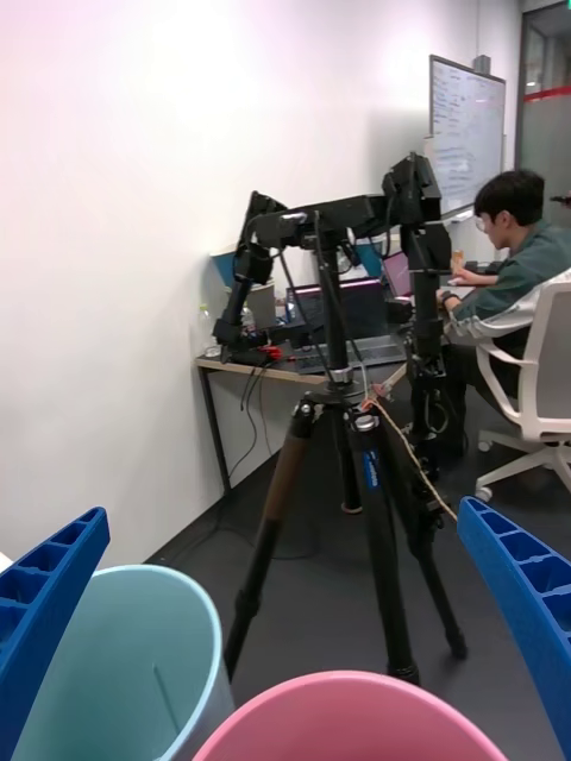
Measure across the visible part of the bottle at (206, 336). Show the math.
Real size ≈ 18.6 cm
Endpoints: (199, 311), (213, 357)
Size in pixels = sqrt((213 - 199)^2 + (357 - 311)^2) = 48 px
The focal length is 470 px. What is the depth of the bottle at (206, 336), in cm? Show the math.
Distance = focal length * real size / size in pixels = 470 * 18.6 / 48 = 182.1 cm
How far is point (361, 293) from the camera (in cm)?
170.0
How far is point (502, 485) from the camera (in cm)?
197.5
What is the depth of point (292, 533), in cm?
183.7
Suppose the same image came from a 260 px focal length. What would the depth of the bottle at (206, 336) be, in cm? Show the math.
Distance = focal length * real size / size in pixels = 260 * 18.6 / 48 = 100.8 cm
